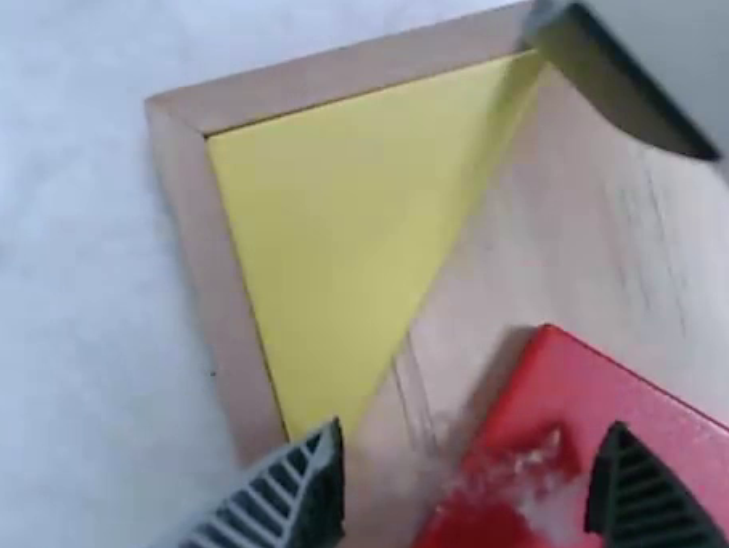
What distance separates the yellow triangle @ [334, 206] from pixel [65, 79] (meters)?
0.060m
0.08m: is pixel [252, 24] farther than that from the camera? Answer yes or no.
Yes
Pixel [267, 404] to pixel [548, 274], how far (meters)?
0.062m
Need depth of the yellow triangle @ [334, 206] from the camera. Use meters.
0.147m
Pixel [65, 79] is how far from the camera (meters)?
0.152m
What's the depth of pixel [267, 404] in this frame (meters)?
0.139m
